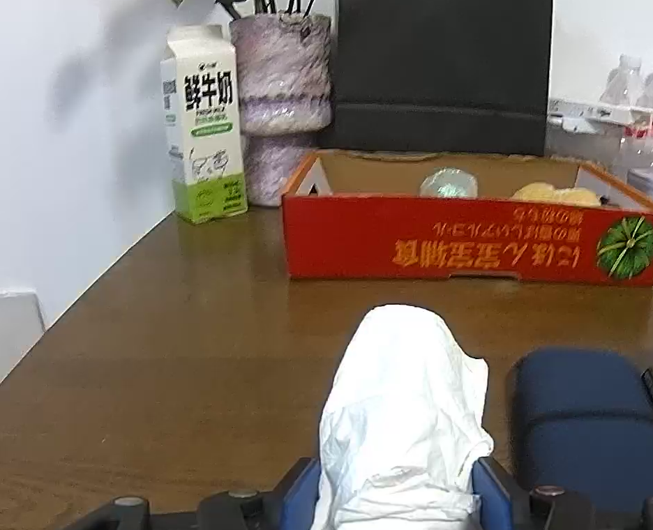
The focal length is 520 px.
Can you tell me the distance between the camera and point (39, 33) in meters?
0.689

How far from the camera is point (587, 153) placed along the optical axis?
0.601 m

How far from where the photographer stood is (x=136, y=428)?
0.845ft

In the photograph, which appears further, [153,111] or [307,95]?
[153,111]

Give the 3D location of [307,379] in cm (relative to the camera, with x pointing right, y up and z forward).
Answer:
(-1.2, -6.5, 29.5)

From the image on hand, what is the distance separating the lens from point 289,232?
0.410 m

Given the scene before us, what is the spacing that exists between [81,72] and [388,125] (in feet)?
1.609

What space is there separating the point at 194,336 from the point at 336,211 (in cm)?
14.2

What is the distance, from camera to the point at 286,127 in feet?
1.970

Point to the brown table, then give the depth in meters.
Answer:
(177,379), 0.300 meters

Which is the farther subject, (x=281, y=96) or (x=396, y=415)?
(x=281, y=96)

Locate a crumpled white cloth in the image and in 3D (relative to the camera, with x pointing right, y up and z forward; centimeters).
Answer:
(400, 406), at (2.2, -4.2, 14.9)

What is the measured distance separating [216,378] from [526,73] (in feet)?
1.611

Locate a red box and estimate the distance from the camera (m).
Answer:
(470, 245), 0.400 m

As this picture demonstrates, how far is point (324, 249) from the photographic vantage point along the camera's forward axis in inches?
16.26

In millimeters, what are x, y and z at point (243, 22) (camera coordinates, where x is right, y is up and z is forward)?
(-104, 287, 564)

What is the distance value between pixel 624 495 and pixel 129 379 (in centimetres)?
27.8

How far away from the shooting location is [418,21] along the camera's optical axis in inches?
22.01

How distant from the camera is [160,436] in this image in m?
0.251

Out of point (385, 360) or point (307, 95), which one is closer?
point (385, 360)
